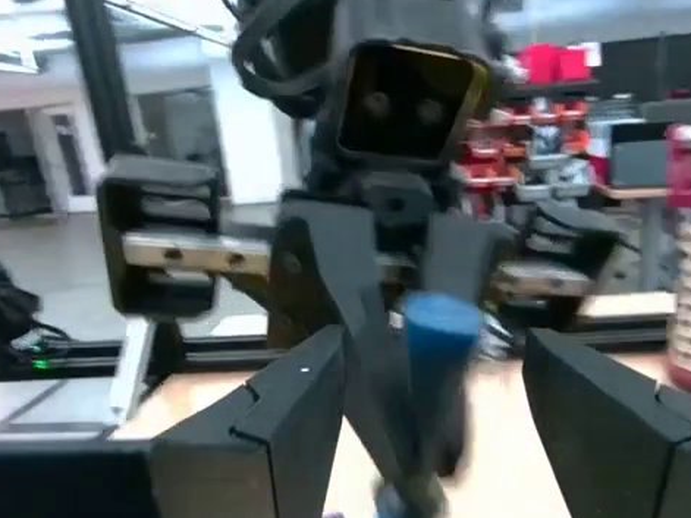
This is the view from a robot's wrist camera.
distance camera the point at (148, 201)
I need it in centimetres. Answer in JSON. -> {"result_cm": 16.1}
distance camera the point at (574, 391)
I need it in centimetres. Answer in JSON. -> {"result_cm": 7.8}
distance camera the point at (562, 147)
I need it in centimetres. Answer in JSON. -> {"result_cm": 194.3}
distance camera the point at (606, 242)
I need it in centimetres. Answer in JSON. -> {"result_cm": 17.2}
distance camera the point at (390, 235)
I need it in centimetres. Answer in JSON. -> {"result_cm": 17.3}
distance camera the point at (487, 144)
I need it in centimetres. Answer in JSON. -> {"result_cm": 205.9}
